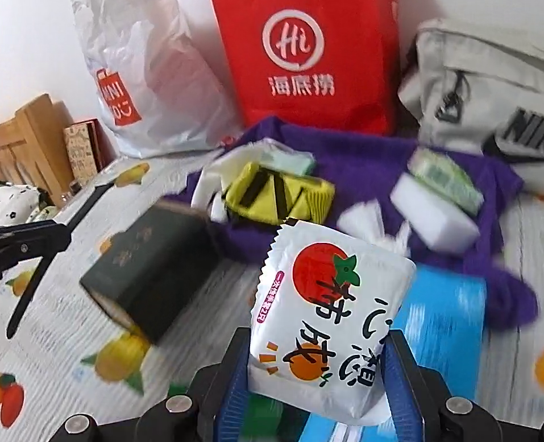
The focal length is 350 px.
Does the spot at pixel (44, 172) lie beyond 20 in of the camera? Answer: Yes.
Give the depth of the spot at pixel (38, 372) relative to the camera. No need to be exact. Answer: 11 in.
what's the real distance the spot at pixel (250, 208) to the spot at pixel (263, 359)
No need to be exact. Answer: 10 in.
If you measured from the camera, would the spot at pixel (120, 61) or the spot at pixel (250, 208) be closer? Answer: The spot at pixel (250, 208).
